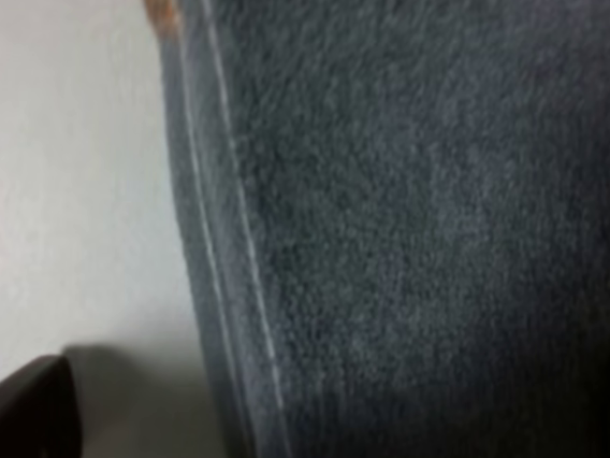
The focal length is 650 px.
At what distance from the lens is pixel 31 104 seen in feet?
0.36

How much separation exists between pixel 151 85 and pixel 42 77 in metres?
0.02

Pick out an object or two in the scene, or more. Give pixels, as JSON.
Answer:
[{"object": "towel", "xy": [427, 242]}]

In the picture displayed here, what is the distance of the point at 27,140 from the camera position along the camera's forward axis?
0.359 feet

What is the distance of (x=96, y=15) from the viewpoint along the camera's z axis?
0.361ft

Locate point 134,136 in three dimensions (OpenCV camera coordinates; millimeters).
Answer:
(-29, -16, 111)

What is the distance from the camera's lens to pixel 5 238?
109 millimetres

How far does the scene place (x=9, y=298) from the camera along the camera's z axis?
0.359 ft

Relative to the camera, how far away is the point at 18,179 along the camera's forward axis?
4.30 inches

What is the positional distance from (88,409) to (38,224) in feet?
0.11

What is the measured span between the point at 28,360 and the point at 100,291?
0.02 metres

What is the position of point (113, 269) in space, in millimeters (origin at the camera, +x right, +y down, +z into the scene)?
(-32, 7, 111)

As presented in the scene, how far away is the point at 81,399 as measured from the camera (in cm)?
11.1

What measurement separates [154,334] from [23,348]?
21mm

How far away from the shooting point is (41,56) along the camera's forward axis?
0.11m
